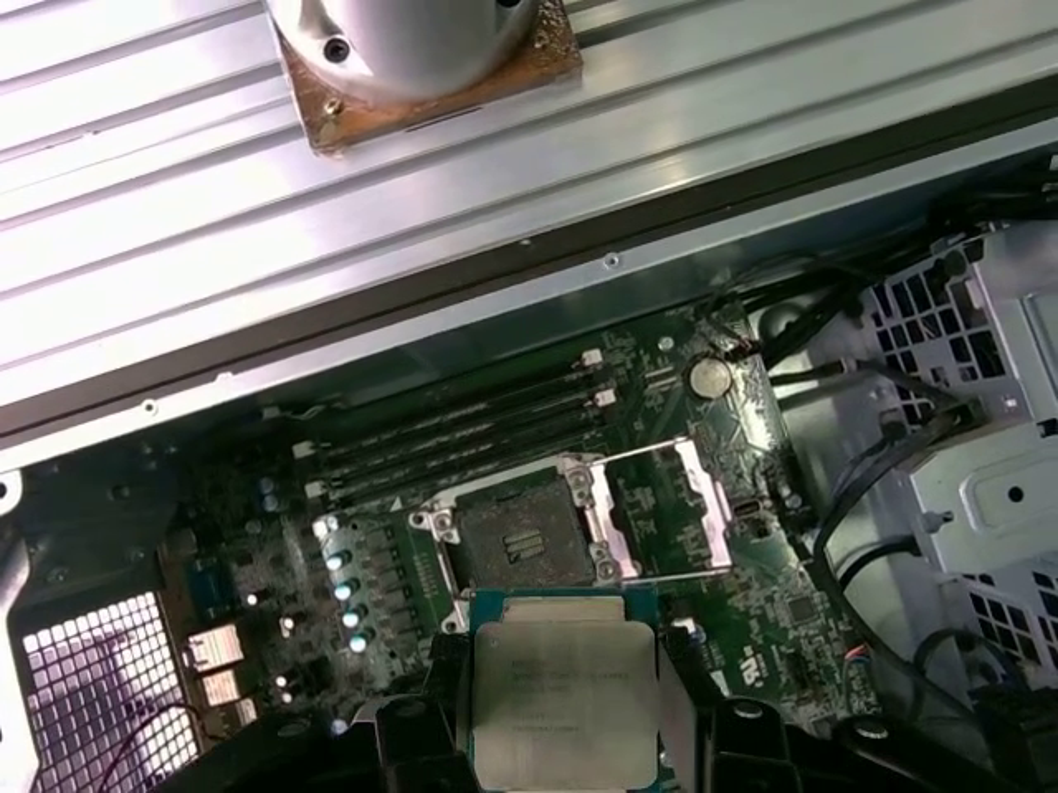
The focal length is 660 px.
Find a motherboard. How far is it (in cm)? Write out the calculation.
Position in the image: (619, 455)
Edges: (190, 653), (808, 505)
Span in pixels = √((808 − 190)² + (653 − 505)²) = 635 px
Real span ≈ 30.2 cm
Distance from the camera = focal length × real span ÷ span in pixels = 660 × 30.2 ÷ 635 = 31.4 cm
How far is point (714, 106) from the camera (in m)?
0.36
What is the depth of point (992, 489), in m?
0.24
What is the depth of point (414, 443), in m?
0.33
